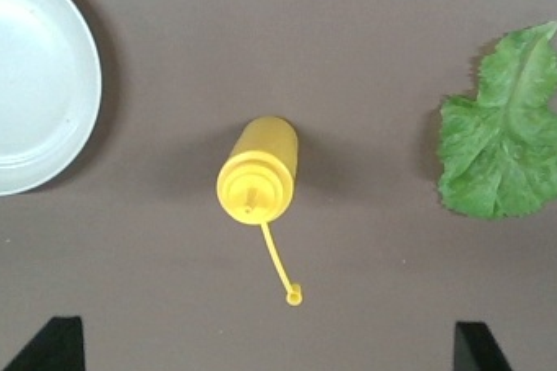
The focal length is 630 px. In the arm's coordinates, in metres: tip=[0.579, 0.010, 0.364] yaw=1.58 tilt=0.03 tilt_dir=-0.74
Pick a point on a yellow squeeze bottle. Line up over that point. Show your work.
Yellow squeeze bottle: pixel (255, 180)
Where the gripper would land: (306, 117)
Error right in the image ≈ -0.028 m
Error up in the image ≈ -0.014 m
Image right, in the arm's axes = (cos(yaw), sin(yaw)) = (cos(1.58), sin(1.58)) = (-0.009, 1.000)
Image up, in the arm's axes = (-sin(yaw), cos(yaw)) = (-1.000, -0.009)
Move = error right × image right + error up × image up = -0.028 × (-0.009, 1.000) + (-0.014) × (-1.000, -0.009) = (0.014, -0.028) m
Goal = tip + move = (0.579, 0.010) + (0.014, -0.028) = (0.593, -0.018) m
Distance to move = √(0.014² + (-0.028)²) = 0.031 m
Already lined up (within 0.02 m)? 0.031 ≥ 0.02, so no
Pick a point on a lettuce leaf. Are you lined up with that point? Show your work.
Lettuce leaf: pixel (505, 147)
Where the gripper would land: (306, 117)
Error right in the image ≈ 0.163 m
Error up in the image ≈ -0.024 m
Image right, in the arm's axes = (cos(yaw), sin(yaw)) = (cos(1.58), sin(1.58)) = (-0.009, 1.000)
Image up, in the arm's axes = (-sin(yaw), cos(yaw)) = (-1.000, -0.009)
Move = error right × image right + error up × image up = 0.163 × (-0.009, 1.000) + (-0.024) × (-1.000, -0.009) = (0.023, 0.163) m
Goal = tip + move = (0.579, 0.010) + (0.023, 0.163) = (0.602, 0.173) m
Distance to move = √(0.023² + 0.163²) = 0.165 m
Lined up (within 0.02 m)? 0.165 ≥ 0.02, so no
